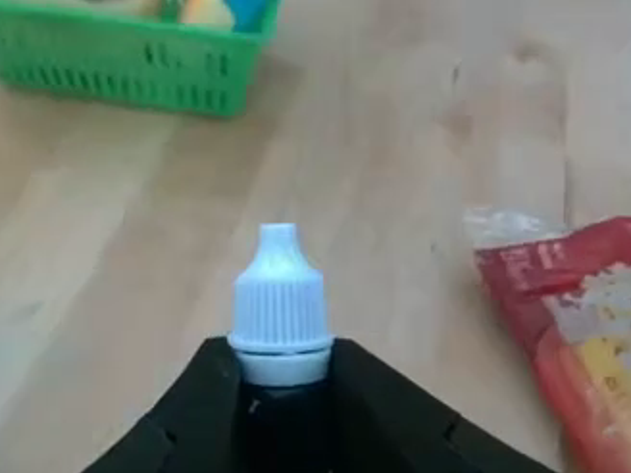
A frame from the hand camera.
1. I need the actual distance from the small dark bottle near (279, 429) to the white cap near (279, 298), not the on-screen one. Tell me briefly.
About 2.0 centimeters apart.
2. Relative to the camera, is the spot at pixel (226, 414) nearer than the white cap near (279, 298)? Return a boolean.
true
3. 20 centimeters — is the spot at pixel (122, 18) closer than that to the camera? Return a boolean.
false
4. Please tell me the depth of the small dark bottle near (279, 429) as seen from the camera. Tell me briefly.
Estimated at 9.4 centimeters.
5. The spot at pixel (120, 14): more than 14 centimeters from the lens or not? Return a boolean.
true
6. Estimate how far from the lens the spot at pixel (466, 458) is. Answer in a sentence.
The spot at pixel (466, 458) sits about 6.8 centimeters away.
